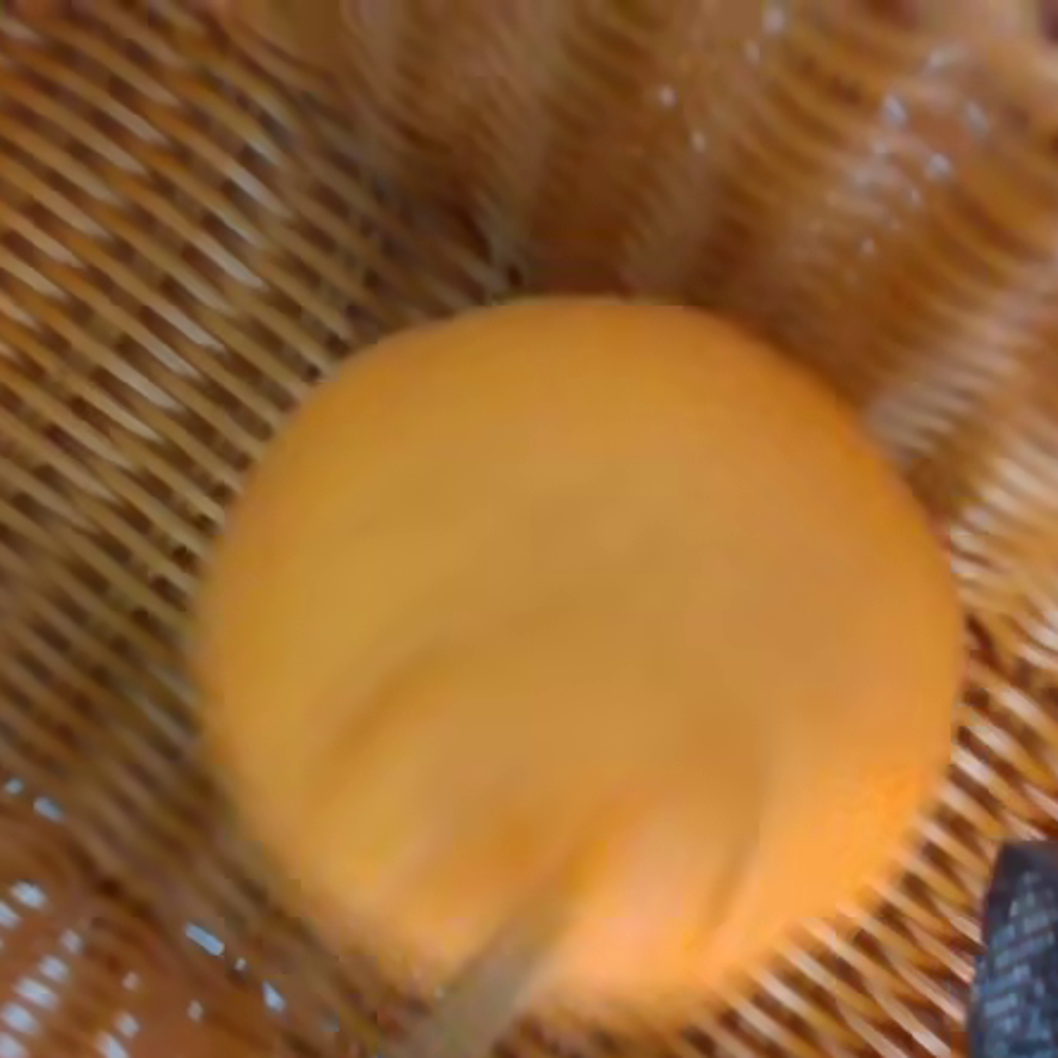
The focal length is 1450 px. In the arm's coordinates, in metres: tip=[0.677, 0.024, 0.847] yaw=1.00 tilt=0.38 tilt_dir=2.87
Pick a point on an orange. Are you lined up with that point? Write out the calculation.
Orange: at (581, 631)
Going straight down, the gripper lands at: (453, 742)
Gap right in the image ≈ 0.016 m
Gap up in the image ≈ 0.022 m
Image right, in the arm's axes = (cos(yaw), sin(yaw)) = (cos(1.00), sin(1.00)) = (0.540, 0.841)
Image up, in the arm's axes = (-sin(yaw), cos(yaw)) = (-0.841, 0.540)
Move = gap right * image right + gap up * image up = 0.016 * (0.540, 0.841) + 0.022 * (-0.841, 0.540) = (-0.010, 0.025) m
New position = tip + move = (0.677, 0.024) + (-0.010, 0.025) = (0.667, 0.049) m
Length of the move = sqrt((-0.010)^2 + 0.025^2) = 0.027 m
Lined up (within 0.02 m)? 0.027 >= 0.02, so no
